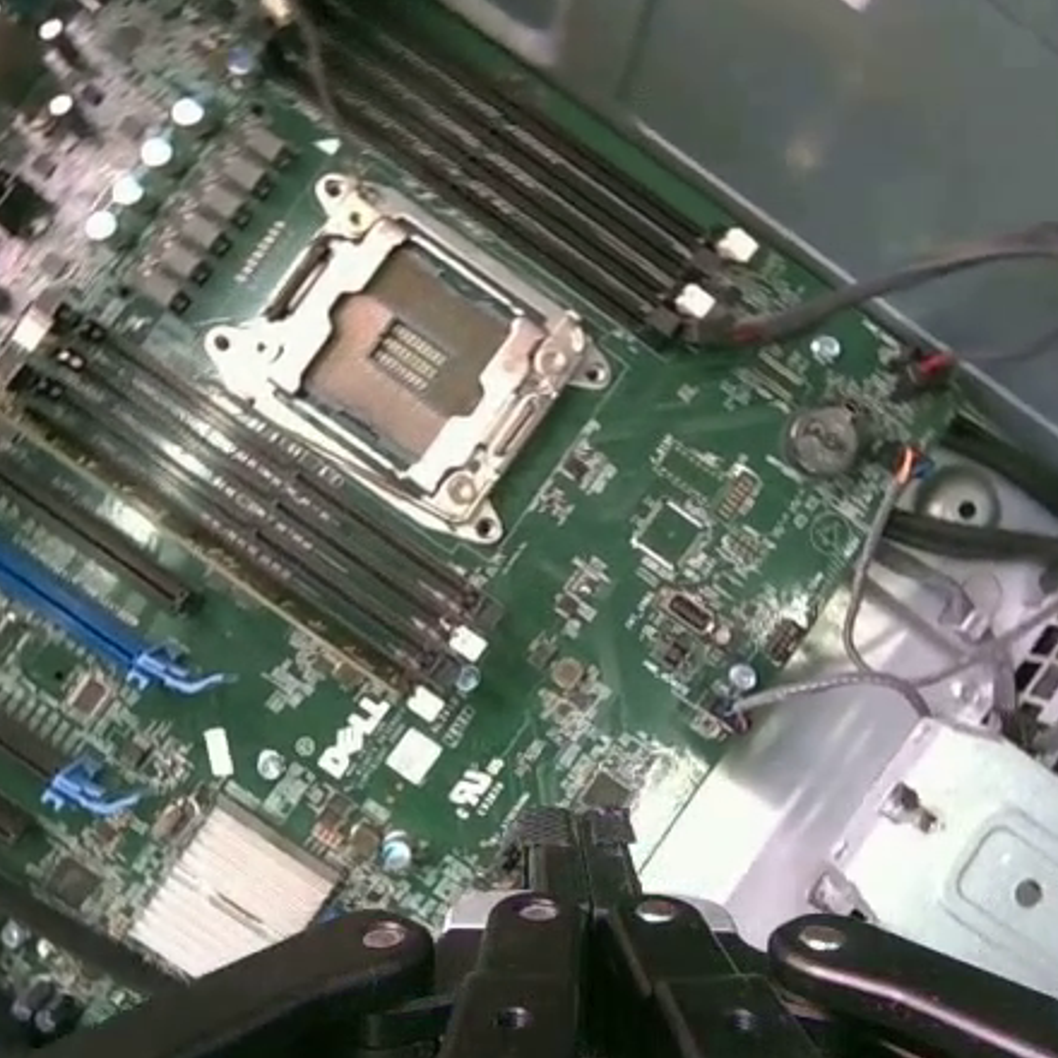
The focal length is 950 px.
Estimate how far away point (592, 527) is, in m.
0.282
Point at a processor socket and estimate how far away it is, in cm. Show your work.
Position in the image: (402, 349)
Endpoints: (289, 274), (526, 439)
Apparent size = sqrt((526 - 289)^2 + (439 - 274)^2) = 289 px
True size ≈ 8.4 cm
Distance from the camera = focal length * true size / apparent size = 950 * 8.4 / 289 = 27.6 cm
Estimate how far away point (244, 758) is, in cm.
27.8
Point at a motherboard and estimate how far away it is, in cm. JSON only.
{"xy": [268, 506], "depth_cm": 27.4}
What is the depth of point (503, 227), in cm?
27.8
